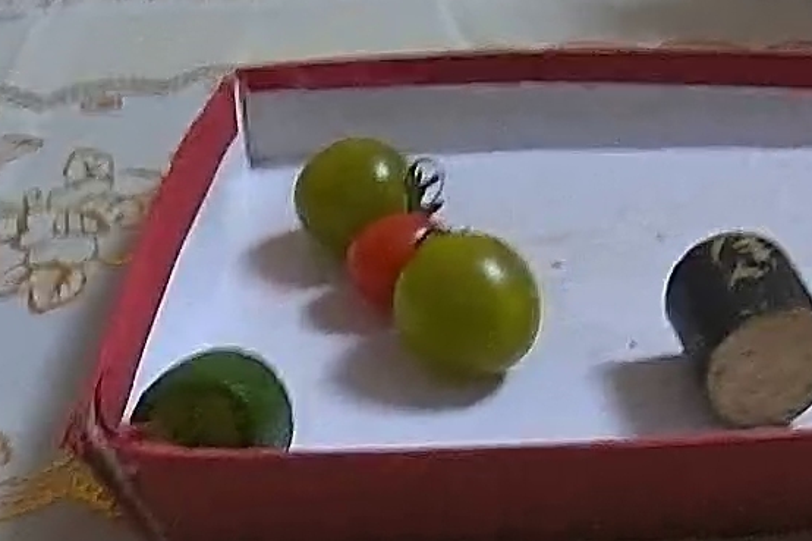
Prompt: In the robot's view, is the green tomato located at <469, 295> narrower than 8.2cm? Write 1 for yes and 0 for no.
Response: 1

Prompt: How must the red cherry tomato located at <389, 242> translate in the camera frame (left/right, up/down, forward/back) to arrive where the green tomato located at <469, 295> is? In centimetres, please. No need to be exact. Positive means left and down and forward.
Response: -2, +1, -3

